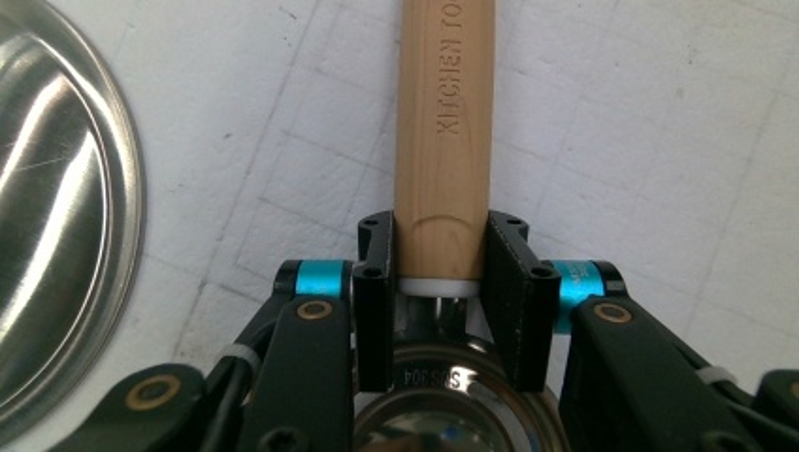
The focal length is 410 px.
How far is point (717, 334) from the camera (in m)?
0.106
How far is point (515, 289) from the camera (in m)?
0.073
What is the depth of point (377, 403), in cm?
8.4
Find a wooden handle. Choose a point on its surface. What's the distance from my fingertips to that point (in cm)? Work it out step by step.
Where the fingertips would meet: at (434, 253), depth ≈ 11.4 cm
Wooden handle: at (447, 25), depth ≈ 8.3 cm
Ahead = object depth − fingertip depth = 8.3 − 11.4 = -3.1 cm
Right of the fingertips ≈ 0.0 cm
Down from the fingertips ≈ -4.9 cm
Distance = √(ahead² + right² + down²) = √((-3.1)² + 0.0² + (-4.9)²) = 5.8 cm
